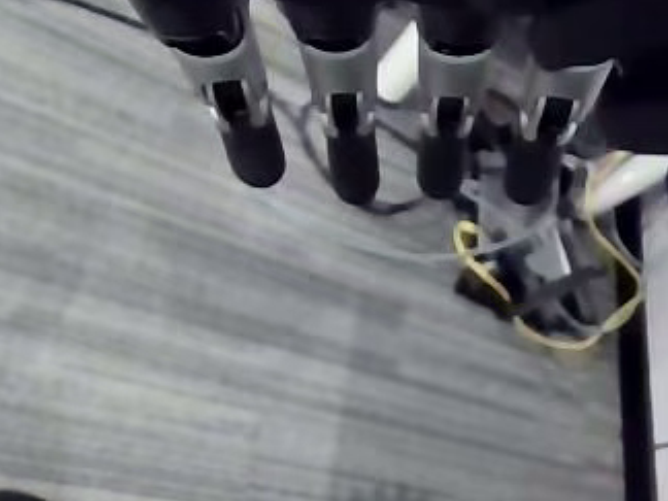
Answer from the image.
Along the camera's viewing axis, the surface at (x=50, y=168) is 0.665 m out.
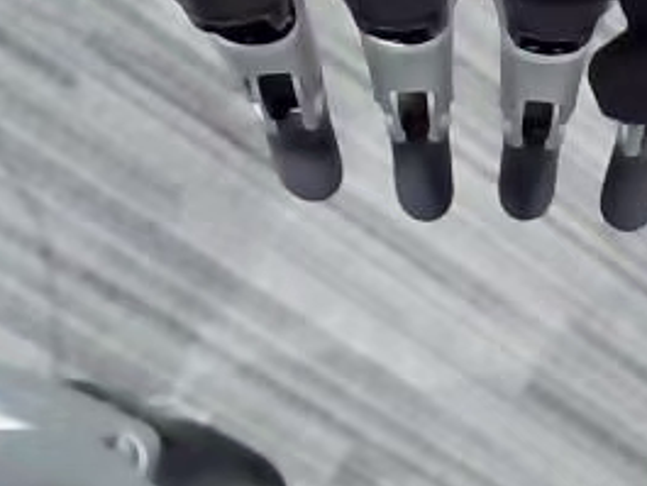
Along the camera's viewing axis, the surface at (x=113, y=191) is 0.636 m out.
